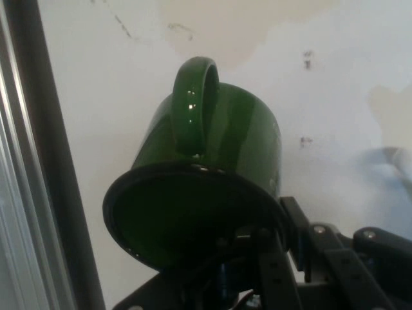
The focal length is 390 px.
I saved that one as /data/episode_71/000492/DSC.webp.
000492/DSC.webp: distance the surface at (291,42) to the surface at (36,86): 27.8 cm
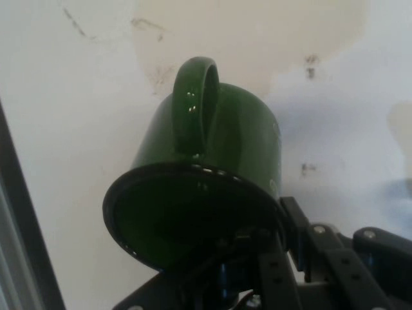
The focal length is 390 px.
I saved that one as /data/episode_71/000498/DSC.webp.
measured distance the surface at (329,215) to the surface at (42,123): 23.9 cm
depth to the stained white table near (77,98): 30.8 cm
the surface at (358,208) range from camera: 25.8 cm
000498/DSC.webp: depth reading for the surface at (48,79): 31.2 cm
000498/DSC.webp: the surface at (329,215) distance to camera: 26.6 cm
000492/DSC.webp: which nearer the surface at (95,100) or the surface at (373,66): the surface at (373,66)
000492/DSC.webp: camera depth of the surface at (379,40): 29.7 cm
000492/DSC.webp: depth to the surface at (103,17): 38.1 cm
